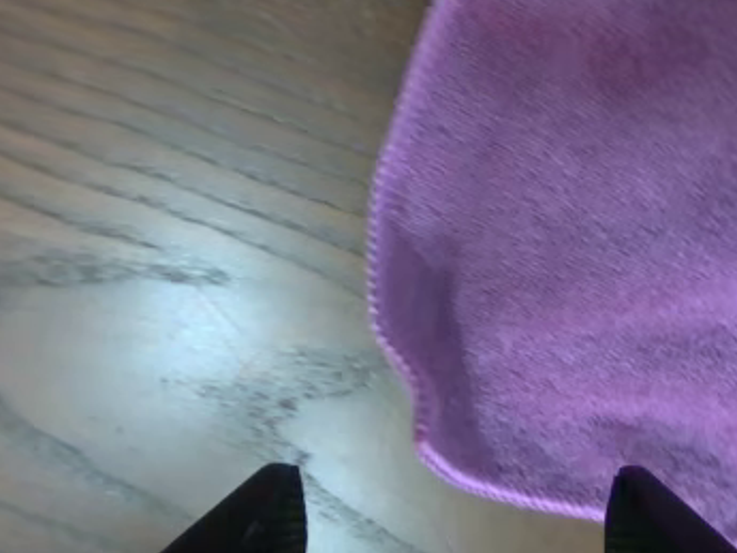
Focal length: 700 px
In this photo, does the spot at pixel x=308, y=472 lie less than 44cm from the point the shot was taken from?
Yep.
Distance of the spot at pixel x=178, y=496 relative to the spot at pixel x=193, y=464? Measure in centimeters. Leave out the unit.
1
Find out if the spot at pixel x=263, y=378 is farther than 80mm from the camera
Yep.
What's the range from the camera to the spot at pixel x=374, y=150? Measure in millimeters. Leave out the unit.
163
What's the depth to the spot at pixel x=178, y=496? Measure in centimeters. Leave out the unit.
19
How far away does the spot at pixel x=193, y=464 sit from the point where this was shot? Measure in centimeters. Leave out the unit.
19
